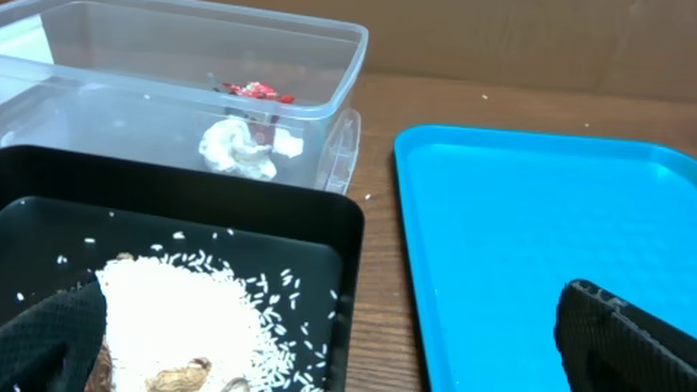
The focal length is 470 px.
end effector to the black tray at (9, 216) axial (centimetres): 20.0
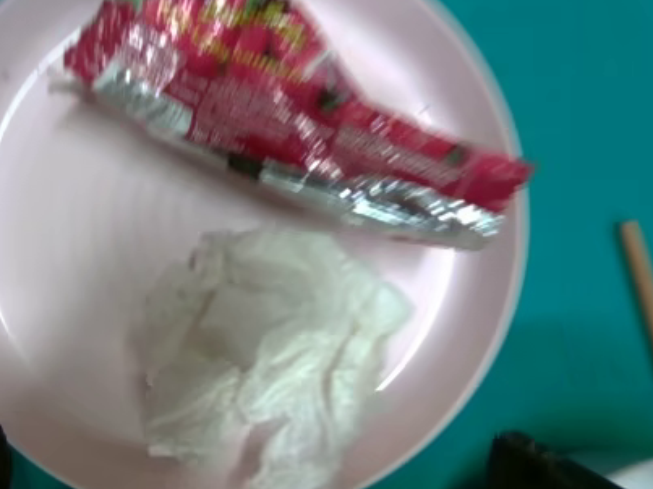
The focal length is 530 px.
end effector to the wrapper at (201, 52) axial (centimetres): 9.6
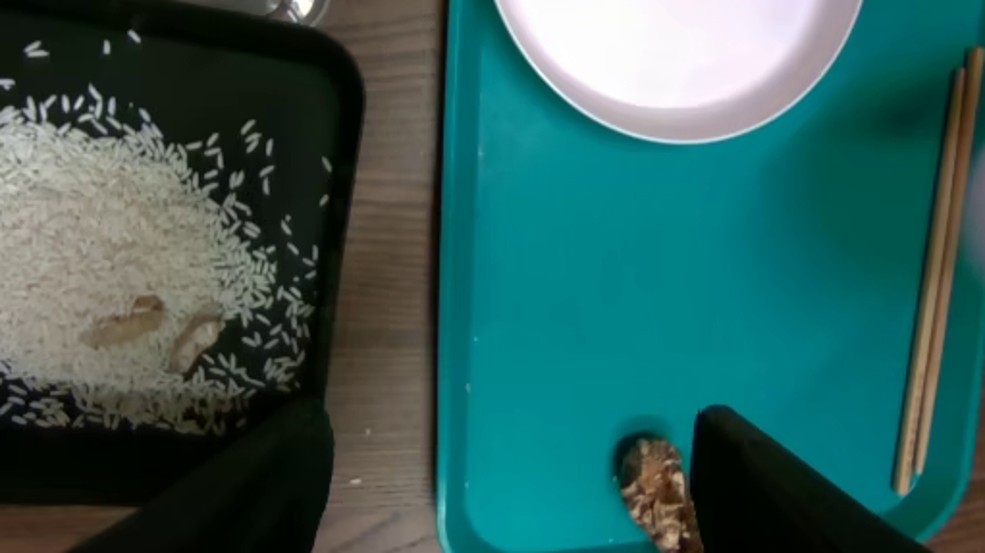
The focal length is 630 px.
end effector to the black tray at (218, 70) axial (centimetres): 18.3
